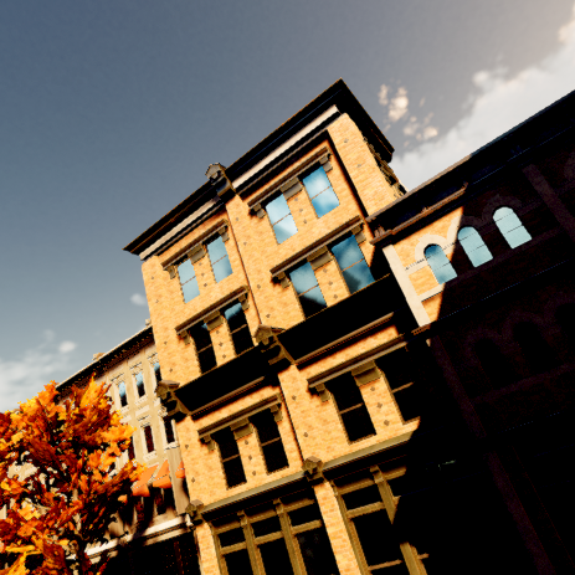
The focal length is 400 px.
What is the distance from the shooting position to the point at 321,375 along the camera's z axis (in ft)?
40.9

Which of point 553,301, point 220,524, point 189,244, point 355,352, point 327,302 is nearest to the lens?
point 553,301

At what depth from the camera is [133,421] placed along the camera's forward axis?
75.7 feet

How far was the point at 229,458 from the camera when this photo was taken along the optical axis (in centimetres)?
1433

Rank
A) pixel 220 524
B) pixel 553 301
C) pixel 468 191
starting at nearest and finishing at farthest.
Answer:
1. pixel 553 301
2. pixel 468 191
3. pixel 220 524

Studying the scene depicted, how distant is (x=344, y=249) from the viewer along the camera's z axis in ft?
42.7

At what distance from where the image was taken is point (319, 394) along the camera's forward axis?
41.2 ft

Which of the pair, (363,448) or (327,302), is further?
(327,302)

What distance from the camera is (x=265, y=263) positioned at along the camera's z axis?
14630mm

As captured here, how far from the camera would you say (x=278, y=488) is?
1249 cm

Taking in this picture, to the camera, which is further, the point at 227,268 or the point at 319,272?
the point at 227,268

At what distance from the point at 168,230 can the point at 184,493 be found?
40.9ft

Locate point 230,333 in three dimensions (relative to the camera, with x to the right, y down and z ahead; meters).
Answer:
(-2.12, 1.68, 15.04)

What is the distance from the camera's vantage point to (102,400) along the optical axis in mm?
15558

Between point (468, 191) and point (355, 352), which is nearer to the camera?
point (468, 191)

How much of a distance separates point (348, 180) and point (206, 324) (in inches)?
298

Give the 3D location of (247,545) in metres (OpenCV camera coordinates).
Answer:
(-1.23, 8.10, 13.09)

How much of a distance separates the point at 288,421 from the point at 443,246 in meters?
7.32

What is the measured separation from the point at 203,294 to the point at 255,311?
9.04ft

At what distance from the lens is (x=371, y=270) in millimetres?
12254

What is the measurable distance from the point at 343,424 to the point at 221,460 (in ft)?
16.5

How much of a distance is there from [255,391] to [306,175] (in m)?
7.88

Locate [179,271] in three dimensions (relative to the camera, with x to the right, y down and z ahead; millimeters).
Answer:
(-4596, -727, 17152)
